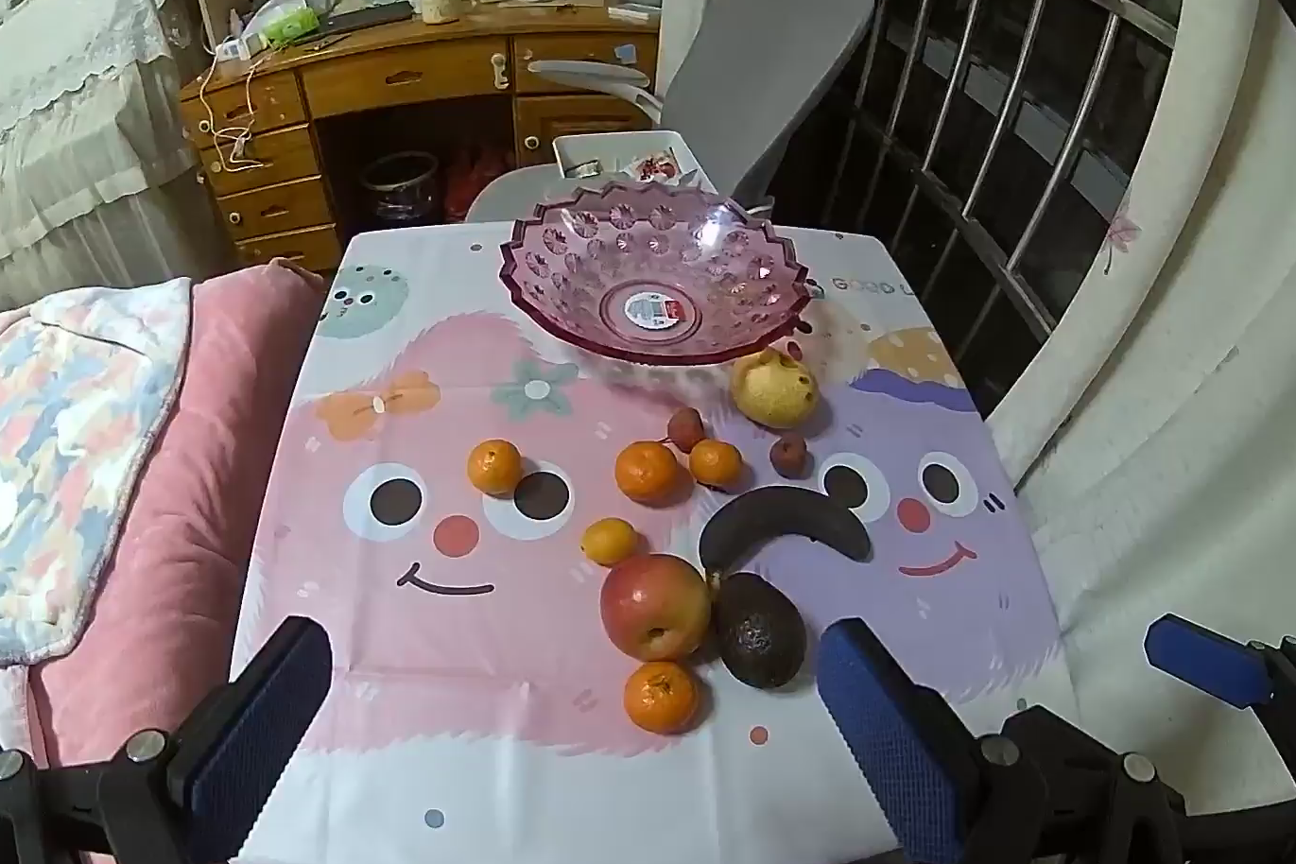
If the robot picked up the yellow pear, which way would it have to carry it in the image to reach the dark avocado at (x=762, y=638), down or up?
Down.
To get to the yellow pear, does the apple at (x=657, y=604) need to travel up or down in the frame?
Up.
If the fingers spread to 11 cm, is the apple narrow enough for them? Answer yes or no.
Yes.
